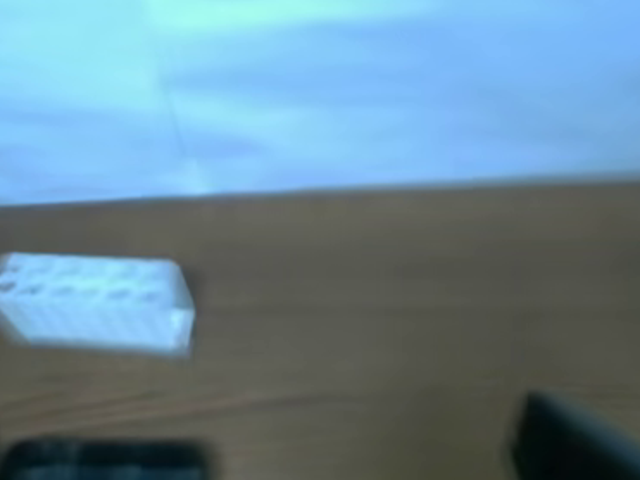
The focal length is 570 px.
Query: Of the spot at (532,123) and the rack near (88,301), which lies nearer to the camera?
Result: The rack near (88,301)
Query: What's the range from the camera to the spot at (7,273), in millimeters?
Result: 514 mm
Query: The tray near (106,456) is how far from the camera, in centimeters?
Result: 49 cm
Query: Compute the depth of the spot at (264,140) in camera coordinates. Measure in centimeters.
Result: 63 cm
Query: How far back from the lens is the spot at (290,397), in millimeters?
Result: 525 mm
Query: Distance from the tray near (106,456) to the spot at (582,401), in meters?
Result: 0.42 m
